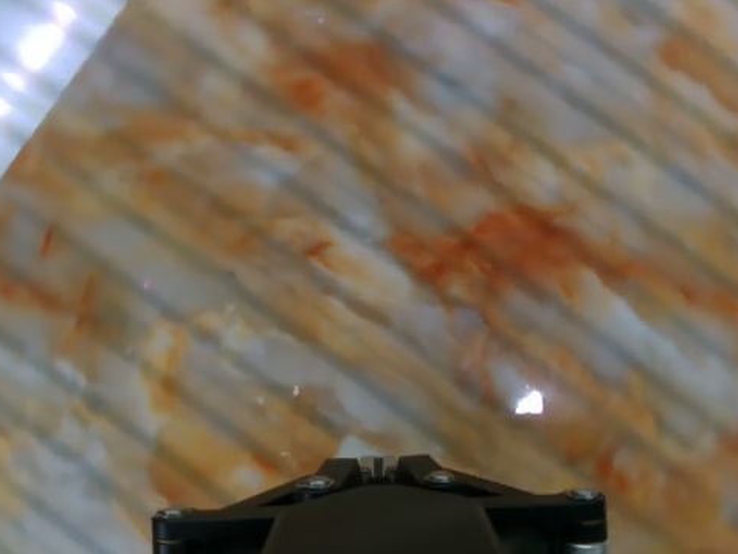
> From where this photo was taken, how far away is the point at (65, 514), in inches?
19.1 in.
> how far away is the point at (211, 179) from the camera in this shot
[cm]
48.7 cm.
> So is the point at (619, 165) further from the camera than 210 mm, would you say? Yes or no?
Yes.
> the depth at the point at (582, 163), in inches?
19.0 in.
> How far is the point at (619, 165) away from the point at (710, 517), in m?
0.251 m.
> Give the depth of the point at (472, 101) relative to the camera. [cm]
48.4 cm.
